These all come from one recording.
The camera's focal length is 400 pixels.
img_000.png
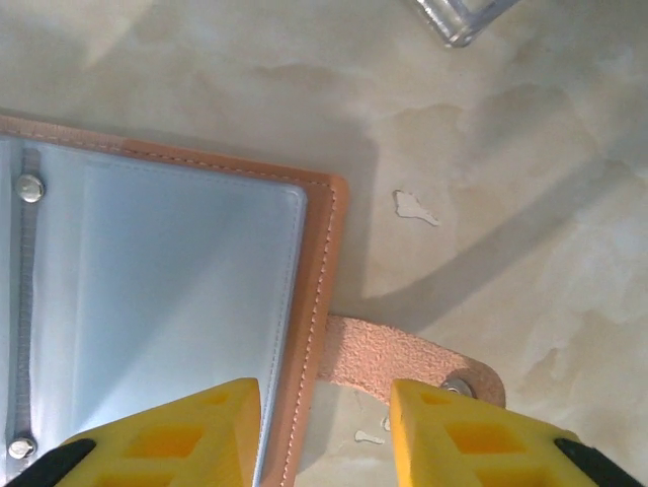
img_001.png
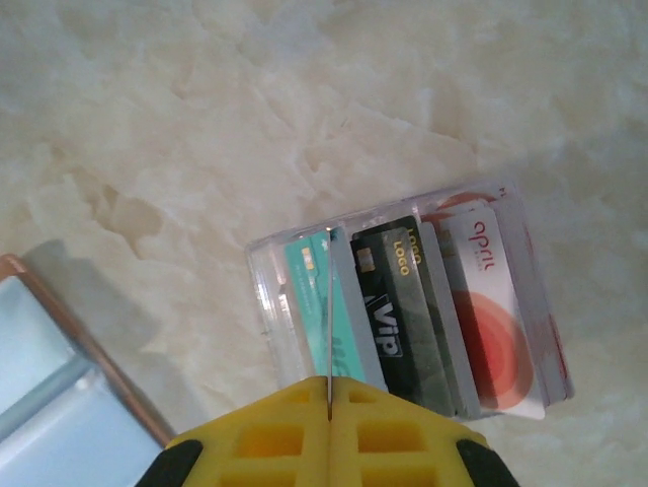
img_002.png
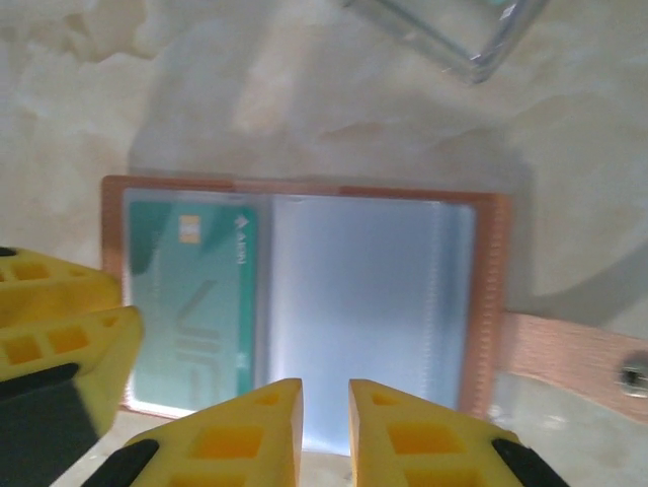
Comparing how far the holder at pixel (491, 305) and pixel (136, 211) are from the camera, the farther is pixel (136, 211).
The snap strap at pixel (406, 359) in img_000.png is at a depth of 13 cm.
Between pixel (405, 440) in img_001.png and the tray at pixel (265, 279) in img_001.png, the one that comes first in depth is pixel (405, 440) in img_001.png.
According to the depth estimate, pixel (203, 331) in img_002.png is 16 cm from the camera.
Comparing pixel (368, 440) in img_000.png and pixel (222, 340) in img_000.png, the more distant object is pixel (368, 440) in img_000.png.
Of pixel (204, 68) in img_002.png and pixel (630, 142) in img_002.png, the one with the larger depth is pixel (204, 68) in img_002.png.
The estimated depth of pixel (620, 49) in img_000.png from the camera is 12 cm.
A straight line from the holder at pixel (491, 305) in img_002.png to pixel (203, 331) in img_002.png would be 11 cm long.
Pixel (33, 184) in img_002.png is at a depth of 18 cm.
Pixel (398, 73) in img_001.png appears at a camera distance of 24 cm.
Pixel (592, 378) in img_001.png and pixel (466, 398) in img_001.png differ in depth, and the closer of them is pixel (466, 398) in img_001.png.
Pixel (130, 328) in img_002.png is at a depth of 14 cm.
